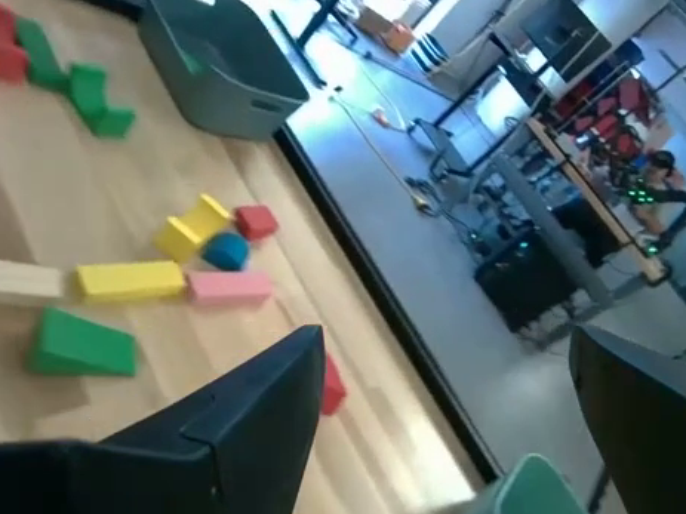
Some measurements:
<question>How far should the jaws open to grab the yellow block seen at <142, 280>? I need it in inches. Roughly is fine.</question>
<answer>1 inch</answer>
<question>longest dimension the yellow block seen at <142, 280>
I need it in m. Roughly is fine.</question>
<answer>0.07 meters</answer>
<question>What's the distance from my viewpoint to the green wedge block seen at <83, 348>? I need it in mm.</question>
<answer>291 millimeters</answer>
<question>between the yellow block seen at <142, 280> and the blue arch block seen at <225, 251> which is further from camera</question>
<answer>the blue arch block</answer>
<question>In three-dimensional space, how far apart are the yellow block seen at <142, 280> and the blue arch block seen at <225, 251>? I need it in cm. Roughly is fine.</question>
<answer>8 centimeters</answer>
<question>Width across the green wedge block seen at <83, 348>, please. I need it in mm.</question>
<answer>31 millimeters</answer>
